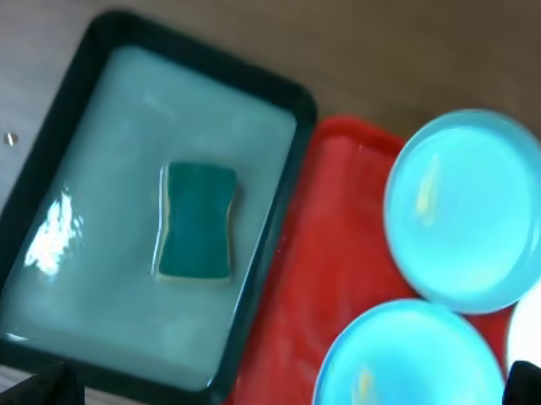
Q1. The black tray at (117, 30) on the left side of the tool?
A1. Yes

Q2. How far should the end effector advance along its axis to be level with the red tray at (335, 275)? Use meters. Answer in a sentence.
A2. For the fingertips to be even with the red tray at (335, 275), the arm must advance 0.252 m.

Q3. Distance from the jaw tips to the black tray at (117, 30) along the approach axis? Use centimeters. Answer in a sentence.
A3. The remaining forward travel before the fingers are even with the black tray at (117, 30) is 30.1 cm.

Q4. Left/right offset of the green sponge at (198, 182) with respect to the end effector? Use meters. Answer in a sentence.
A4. Compared with the fingertips, the green sponge at (198, 182) sits off to the side by 0.074 m to the left.

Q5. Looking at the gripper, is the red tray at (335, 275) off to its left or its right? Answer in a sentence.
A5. To grasp the red tray at (335, 275), the jaws have to slide right.

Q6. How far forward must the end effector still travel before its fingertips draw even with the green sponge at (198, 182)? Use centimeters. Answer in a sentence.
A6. For the fingertips to be even with the green sponge at (198, 182), the arm must advance 24.1 cm.

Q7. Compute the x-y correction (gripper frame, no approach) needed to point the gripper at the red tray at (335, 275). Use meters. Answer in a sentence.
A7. In the tool frame, pointing the fingers straight at the red tray at (335, 275) calls for a shift of 0.037 m to the right and 0.125 m down.

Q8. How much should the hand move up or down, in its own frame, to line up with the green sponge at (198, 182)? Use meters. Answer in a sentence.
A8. The up/down offset of the green sponge at (198, 182) from the tool axis, in the gripper's own frame, is 0.035 m down.

